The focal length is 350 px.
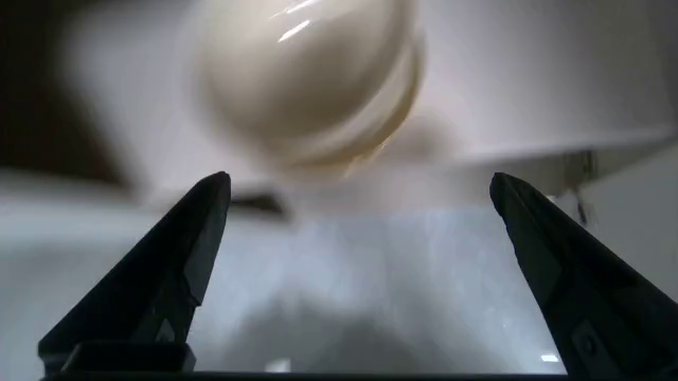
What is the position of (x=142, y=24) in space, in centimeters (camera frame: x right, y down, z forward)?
(-14.8, -12.6, 26.3)

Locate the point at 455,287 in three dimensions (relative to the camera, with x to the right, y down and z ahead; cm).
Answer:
(21.6, 17.7, 62.3)

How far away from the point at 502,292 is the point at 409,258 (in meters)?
0.169

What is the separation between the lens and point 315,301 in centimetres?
70.3

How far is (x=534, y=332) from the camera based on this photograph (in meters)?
0.571

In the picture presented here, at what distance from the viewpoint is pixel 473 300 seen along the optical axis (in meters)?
0.610

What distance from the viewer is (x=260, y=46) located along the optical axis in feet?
0.811

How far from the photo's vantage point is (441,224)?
25.38 inches

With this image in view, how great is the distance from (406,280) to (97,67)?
1.855 feet

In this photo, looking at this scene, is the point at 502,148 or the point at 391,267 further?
the point at 391,267

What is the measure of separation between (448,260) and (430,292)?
6.8 cm

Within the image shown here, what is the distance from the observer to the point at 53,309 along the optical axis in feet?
2.145

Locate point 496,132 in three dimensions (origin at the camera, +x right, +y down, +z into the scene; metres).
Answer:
(0.109, -0.038, 0.233)

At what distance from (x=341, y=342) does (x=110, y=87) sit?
58.5 cm

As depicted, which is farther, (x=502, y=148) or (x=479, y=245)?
(x=479, y=245)

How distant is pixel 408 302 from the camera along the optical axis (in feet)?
2.119

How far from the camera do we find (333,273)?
69.7cm

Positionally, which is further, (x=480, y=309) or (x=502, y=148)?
(x=480, y=309)

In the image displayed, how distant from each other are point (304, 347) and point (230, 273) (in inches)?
8.97

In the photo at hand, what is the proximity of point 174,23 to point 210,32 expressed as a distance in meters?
0.033

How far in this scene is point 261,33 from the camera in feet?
0.801
